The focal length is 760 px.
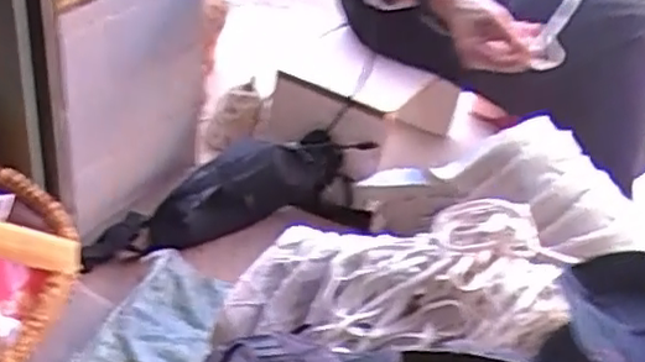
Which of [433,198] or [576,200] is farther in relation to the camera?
[433,198]

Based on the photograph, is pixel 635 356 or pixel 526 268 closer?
pixel 635 356

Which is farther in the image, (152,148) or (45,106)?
(152,148)

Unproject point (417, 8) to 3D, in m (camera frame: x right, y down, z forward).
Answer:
(0.133, -0.244, 1.097)

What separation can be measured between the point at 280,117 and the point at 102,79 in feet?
1.251

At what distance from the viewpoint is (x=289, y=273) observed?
930mm

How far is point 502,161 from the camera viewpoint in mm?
976

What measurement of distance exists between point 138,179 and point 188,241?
0.135 m

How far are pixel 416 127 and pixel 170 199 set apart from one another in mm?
608

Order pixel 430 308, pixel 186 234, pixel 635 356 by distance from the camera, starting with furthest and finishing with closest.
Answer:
pixel 186 234 → pixel 430 308 → pixel 635 356

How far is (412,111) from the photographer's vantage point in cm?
146.1

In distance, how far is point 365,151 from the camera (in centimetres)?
121.1

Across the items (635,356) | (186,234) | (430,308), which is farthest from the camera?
(186,234)

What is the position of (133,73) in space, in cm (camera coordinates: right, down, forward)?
(-27.0, -15.4, 107.0)

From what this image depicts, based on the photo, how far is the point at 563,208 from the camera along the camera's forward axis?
0.945 m

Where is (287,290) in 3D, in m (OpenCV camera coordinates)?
(-0.042, 0.134, 0.923)

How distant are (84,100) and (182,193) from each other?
199 millimetres

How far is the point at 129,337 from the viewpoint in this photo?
0.945 metres

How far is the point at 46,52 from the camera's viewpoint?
2.799 feet

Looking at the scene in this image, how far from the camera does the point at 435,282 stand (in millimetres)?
893

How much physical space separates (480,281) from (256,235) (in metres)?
0.393

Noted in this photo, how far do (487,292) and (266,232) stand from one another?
0.404 metres

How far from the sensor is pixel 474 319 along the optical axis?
872mm
